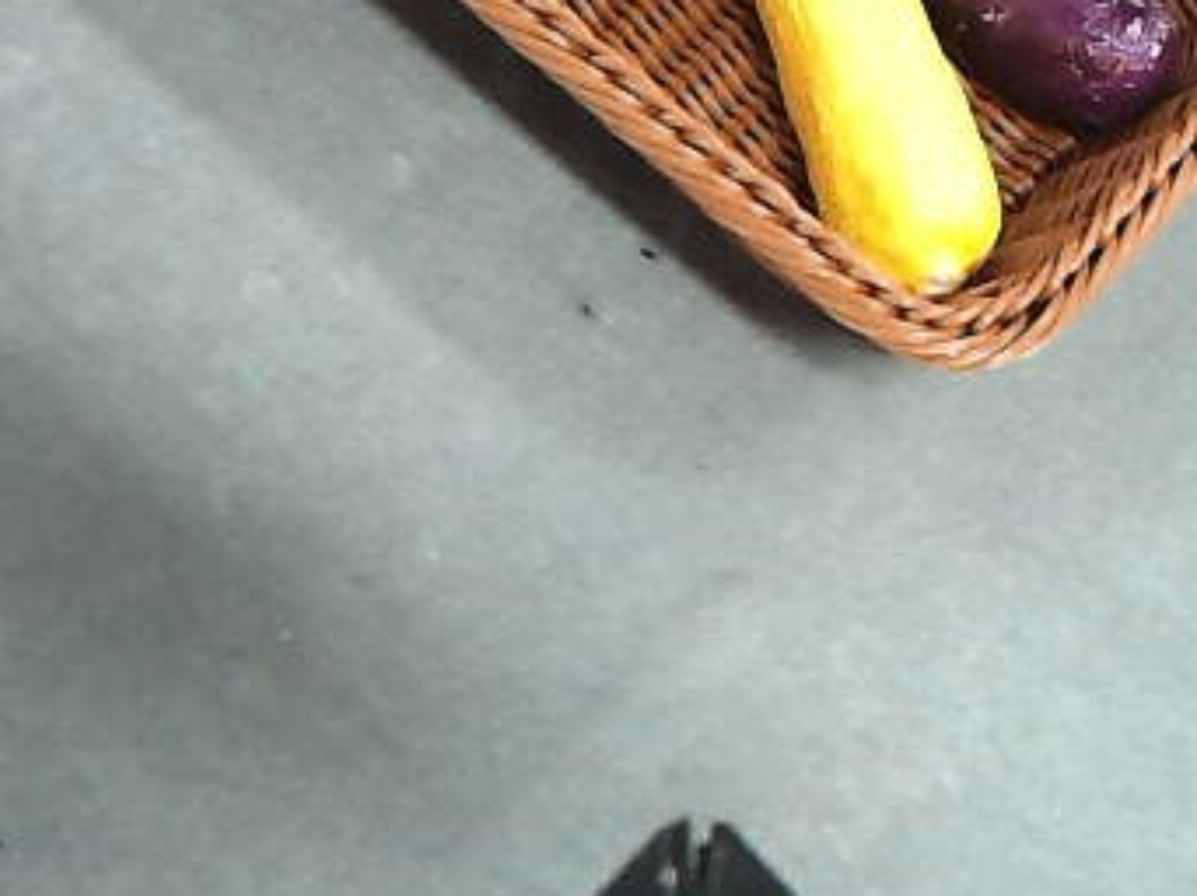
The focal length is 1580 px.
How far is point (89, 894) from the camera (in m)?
0.351
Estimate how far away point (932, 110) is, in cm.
38.4
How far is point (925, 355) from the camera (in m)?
0.355
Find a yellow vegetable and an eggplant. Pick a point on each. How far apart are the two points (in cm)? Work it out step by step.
Yellow vegetable: at (873, 96), depth ≈ 38.6 cm
Eggplant: at (1037, 8), depth ≈ 41.2 cm
Offset in the image plane ≈ 5.4 cm
Depth offset = 41.2 - 38.6 = 2.6 cm
Straight-line distance = √(offset in the image plane² + depth offset²) = √(5.4² + 2.6²) = 6.0 cm
